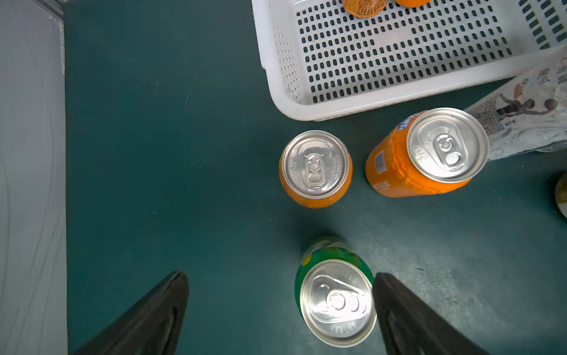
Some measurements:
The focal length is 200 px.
Which side of the gripper, from the camera's view, would an incorrect description put the orange can seen at 428,158 on, right or left?
Left.
After the wrist spins the camera 360 degrees about its viewing axis, where does the orange can seen at 428,158 appear, right or left?
Right.
